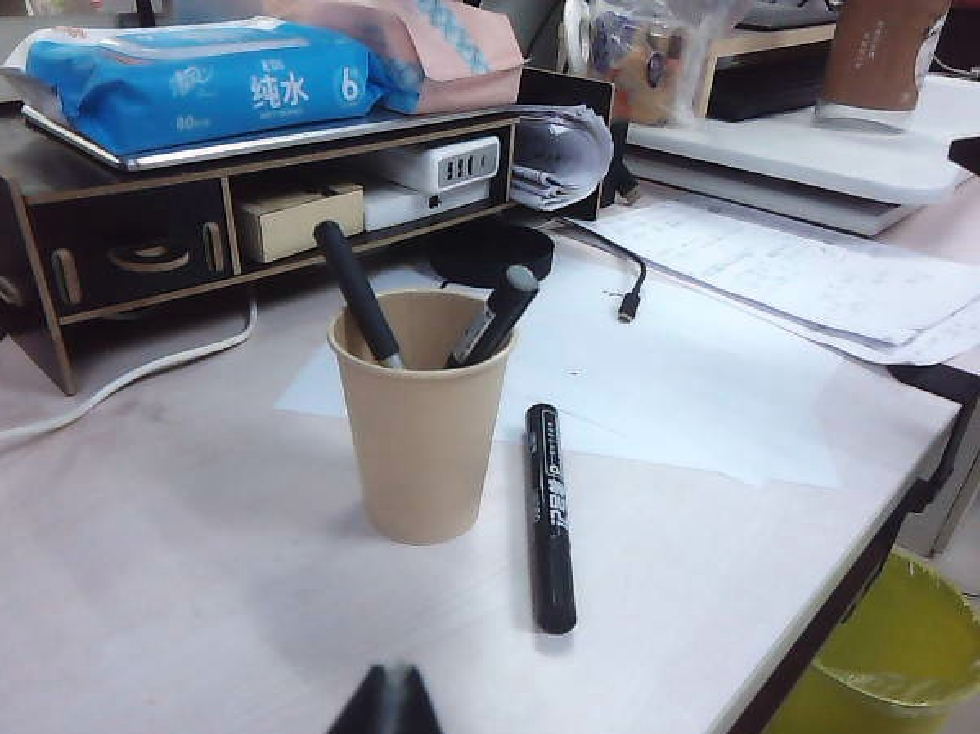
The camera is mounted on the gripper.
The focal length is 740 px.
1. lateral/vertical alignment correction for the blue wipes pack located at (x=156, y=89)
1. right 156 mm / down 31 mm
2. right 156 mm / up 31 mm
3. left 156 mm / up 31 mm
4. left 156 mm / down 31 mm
3. left 156 mm / up 31 mm
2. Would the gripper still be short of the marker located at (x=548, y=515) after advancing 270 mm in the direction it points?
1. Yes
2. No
2. No
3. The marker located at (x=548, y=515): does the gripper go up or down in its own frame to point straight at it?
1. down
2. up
1. down
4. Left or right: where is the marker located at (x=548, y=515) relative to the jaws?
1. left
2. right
2. right
